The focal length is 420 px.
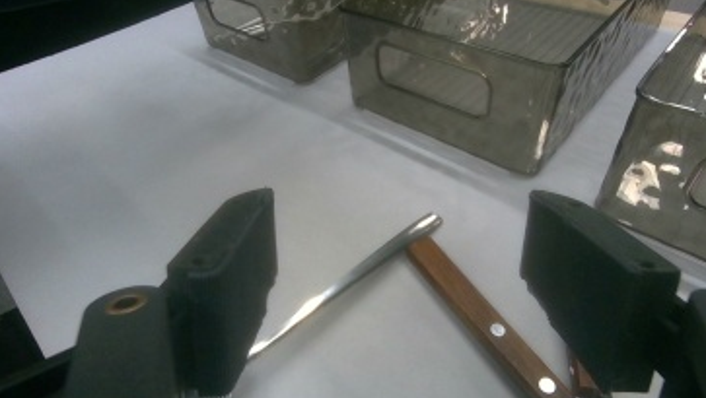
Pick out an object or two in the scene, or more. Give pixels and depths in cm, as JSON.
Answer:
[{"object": "thin metal handle", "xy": [358, 270], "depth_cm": 21.8}, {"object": "brown-handled knife", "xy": [485, 321], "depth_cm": 18.4}]

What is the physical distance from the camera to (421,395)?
176mm

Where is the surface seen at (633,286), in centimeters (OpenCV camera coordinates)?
(4.5, 1.4, 6.7)

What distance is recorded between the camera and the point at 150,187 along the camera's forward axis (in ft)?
0.936

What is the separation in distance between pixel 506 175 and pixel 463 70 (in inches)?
2.75

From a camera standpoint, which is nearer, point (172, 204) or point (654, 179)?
point (654, 179)

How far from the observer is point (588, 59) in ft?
0.751

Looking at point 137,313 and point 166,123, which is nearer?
point 137,313

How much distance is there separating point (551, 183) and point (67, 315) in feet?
0.912

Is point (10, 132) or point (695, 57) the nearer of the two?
point (695, 57)

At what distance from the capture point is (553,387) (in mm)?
162

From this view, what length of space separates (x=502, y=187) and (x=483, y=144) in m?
0.029

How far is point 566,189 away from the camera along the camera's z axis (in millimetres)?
247

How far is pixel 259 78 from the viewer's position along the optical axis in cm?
37.4

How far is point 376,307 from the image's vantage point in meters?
0.207

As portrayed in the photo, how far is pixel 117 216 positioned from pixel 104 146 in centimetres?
8.6

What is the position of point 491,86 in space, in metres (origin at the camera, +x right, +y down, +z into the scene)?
(0.077, -0.063, 0.231)

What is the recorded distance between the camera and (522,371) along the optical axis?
0.168 m
